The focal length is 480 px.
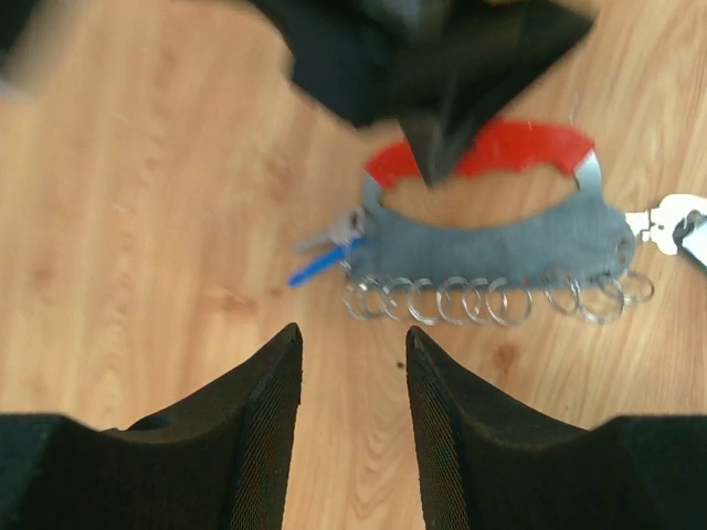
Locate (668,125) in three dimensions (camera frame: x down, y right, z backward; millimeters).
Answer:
(-66, 149, -223)

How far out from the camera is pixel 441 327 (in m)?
0.265

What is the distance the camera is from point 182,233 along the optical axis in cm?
32.4

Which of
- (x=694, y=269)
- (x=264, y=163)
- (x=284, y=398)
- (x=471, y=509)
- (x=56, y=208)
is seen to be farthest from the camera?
(x=56, y=208)

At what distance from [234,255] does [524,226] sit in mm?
178

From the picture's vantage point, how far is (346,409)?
0.944 ft

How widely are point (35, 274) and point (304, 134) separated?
255 mm

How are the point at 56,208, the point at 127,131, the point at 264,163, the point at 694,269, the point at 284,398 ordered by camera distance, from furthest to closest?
the point at 56,208 → the point at 127,131 → the point at 264,163 → the point at 694,269 → the point at 284,398

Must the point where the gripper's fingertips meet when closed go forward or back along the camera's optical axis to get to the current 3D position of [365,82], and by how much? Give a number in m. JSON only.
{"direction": "back", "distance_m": 0.058}

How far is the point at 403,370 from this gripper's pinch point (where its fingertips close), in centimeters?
13.5

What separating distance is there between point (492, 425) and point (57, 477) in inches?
2.25

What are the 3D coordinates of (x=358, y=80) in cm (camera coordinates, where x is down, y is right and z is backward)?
(-3.5, 0.1, -9.1)

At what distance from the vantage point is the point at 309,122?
287 millimetres

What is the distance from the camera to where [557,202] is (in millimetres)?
242

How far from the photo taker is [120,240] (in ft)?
1.126

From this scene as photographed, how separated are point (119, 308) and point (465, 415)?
330mm

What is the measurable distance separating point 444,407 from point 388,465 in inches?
8.63

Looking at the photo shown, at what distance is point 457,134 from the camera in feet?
0.544

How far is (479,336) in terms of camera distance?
0.258 metres

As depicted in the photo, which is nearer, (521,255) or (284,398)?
(284,398)

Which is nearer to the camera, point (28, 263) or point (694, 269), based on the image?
point (694, 269)

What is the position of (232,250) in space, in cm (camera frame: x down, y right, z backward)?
(-1.0, -7.9, -31.0)

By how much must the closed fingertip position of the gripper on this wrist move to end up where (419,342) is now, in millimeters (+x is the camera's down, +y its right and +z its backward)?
(0, 18, 24)

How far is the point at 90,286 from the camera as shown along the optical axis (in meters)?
0.356

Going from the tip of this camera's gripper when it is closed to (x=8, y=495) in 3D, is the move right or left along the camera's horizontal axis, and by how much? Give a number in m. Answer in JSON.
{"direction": "left", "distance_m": 0.022}

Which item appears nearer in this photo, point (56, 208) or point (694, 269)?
point (694, 269)

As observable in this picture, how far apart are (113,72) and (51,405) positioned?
26.3cm
